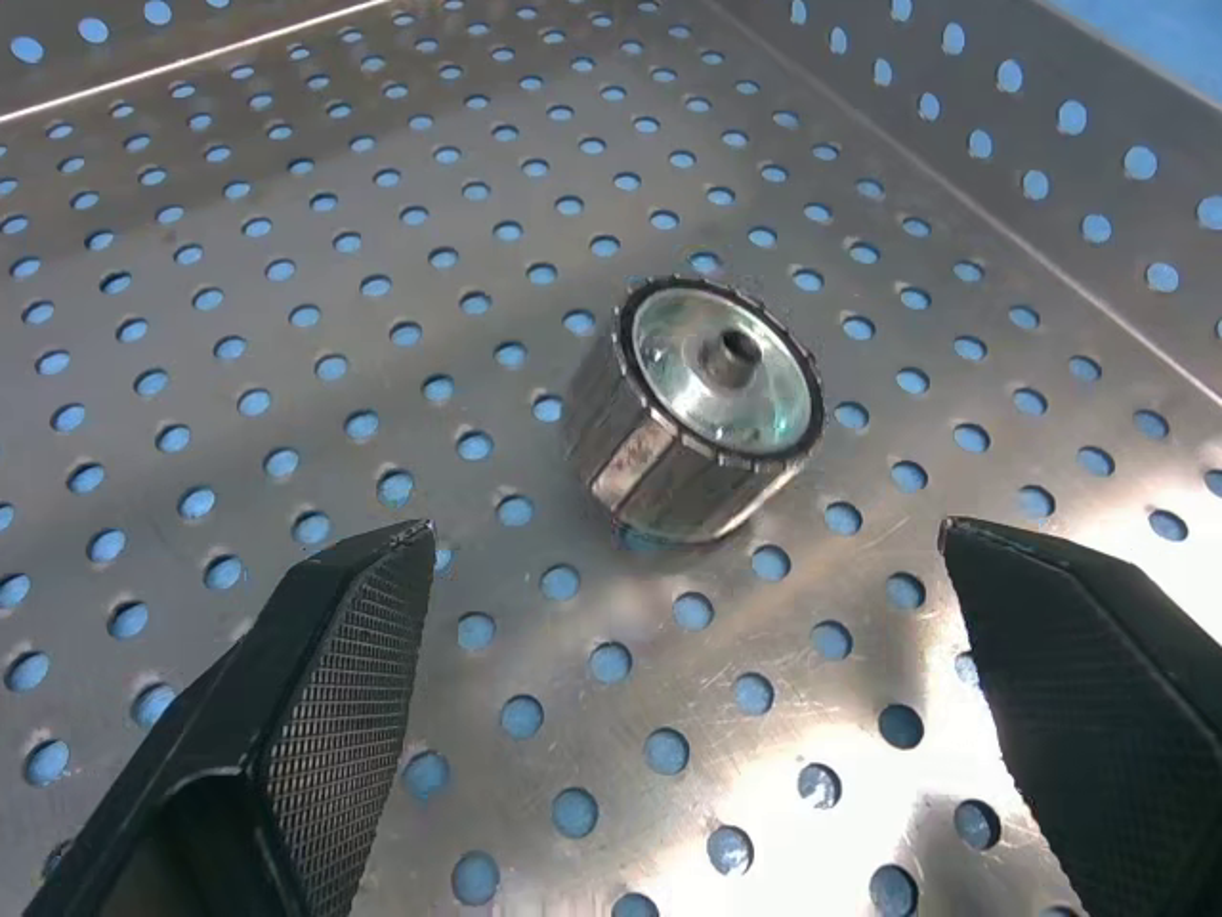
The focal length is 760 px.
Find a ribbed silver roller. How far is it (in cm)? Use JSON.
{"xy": [694, 419], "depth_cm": 10.5}
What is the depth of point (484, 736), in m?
0.113
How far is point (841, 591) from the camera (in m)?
0.127
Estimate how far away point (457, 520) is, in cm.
13.1
